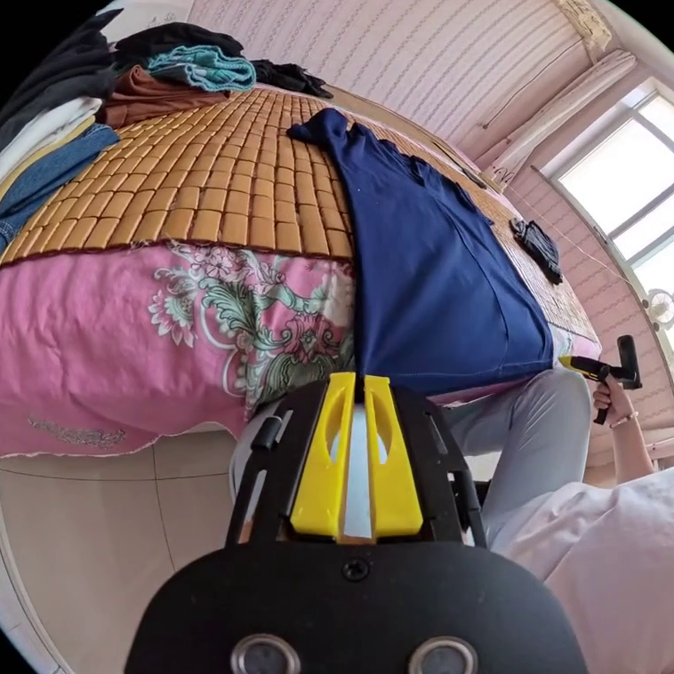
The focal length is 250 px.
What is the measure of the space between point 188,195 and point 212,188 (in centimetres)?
3.2

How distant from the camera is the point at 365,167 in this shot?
40.4 cm

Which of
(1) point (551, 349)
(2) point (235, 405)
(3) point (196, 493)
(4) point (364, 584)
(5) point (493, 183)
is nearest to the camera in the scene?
(4) point (364, 584)

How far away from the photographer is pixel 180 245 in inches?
7.97

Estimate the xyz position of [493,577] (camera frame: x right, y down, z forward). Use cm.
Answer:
(3.4, 5.3, 3.1)

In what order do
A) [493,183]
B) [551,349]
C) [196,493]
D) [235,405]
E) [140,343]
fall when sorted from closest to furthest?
[140,343] → [235,405] → [551,349] → [196,493] → [493,183]

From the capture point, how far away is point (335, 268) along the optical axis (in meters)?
0.259

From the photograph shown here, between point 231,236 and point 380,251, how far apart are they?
162 mm

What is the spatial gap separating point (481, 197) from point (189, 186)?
3.737 ft

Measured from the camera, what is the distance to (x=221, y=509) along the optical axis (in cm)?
60.2

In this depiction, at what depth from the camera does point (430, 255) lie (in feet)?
1.066

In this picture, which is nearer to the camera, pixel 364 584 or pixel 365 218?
pixel 364 584

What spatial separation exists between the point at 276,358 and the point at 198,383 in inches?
2.79

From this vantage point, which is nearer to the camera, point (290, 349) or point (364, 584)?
point (364, 584)

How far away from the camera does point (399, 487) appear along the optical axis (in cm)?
6.3

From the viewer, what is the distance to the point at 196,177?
25.6 cm

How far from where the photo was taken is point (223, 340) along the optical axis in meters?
0.196

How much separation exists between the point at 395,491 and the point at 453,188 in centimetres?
85.9

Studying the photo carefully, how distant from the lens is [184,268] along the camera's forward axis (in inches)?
7.68

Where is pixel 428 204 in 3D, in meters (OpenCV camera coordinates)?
(0.169, -0.264, 0.433)

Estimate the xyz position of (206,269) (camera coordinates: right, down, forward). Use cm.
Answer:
(-11.4, -6.1, 20.3)

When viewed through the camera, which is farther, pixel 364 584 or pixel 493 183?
pixel 493 183

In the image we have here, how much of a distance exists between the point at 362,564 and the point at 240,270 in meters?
0.225
